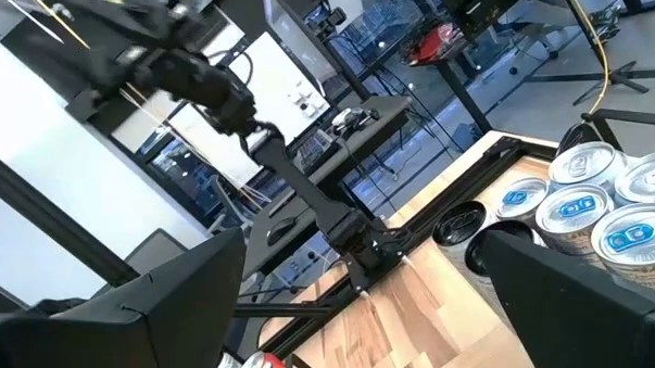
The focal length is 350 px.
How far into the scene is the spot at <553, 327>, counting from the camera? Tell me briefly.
About 0.08 m from the camera.

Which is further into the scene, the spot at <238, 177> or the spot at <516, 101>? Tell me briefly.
Looks like the spot at <238, 177>.

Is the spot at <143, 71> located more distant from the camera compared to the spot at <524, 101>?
No

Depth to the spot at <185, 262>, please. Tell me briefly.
Approximately 0.08 m.

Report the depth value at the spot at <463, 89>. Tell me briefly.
Depth: 2.55 m.

